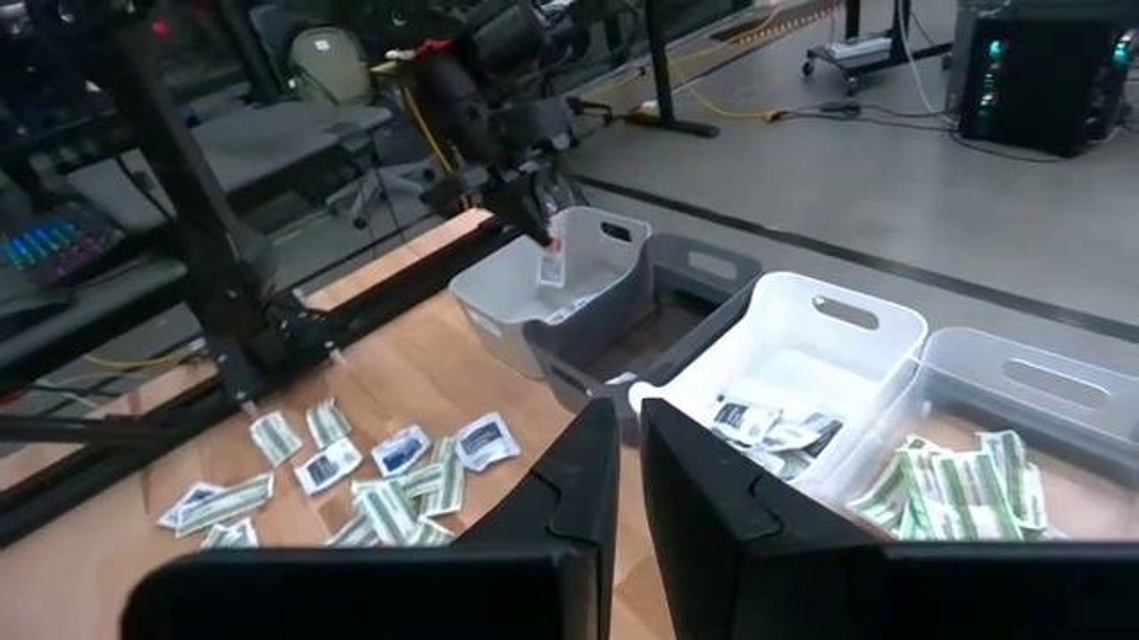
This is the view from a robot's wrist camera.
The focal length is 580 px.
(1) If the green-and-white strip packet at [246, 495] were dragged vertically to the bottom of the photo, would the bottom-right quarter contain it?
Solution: No
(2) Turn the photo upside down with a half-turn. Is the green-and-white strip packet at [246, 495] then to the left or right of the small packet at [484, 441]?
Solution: Right
